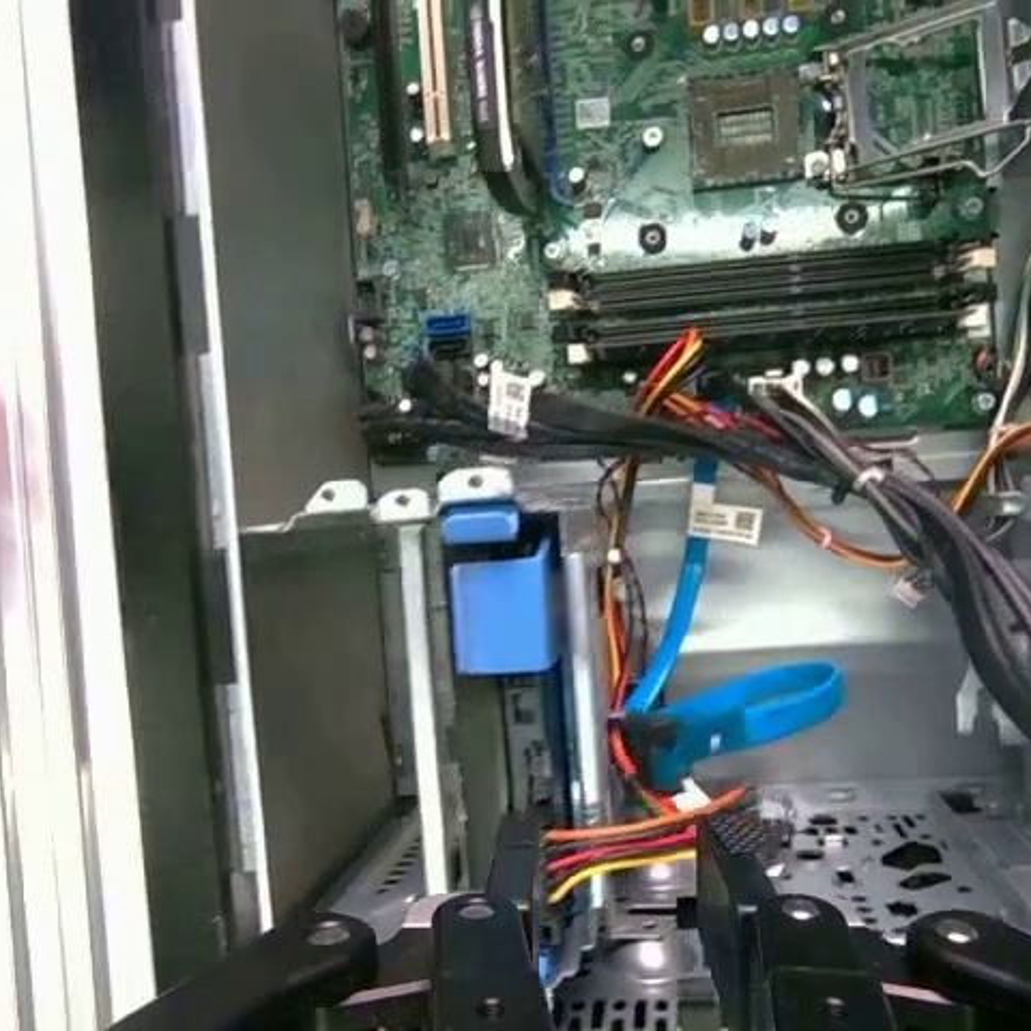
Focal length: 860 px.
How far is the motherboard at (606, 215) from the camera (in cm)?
33.1
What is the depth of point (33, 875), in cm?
39.4
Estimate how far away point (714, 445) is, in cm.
26.8
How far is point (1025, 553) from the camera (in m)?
0.284
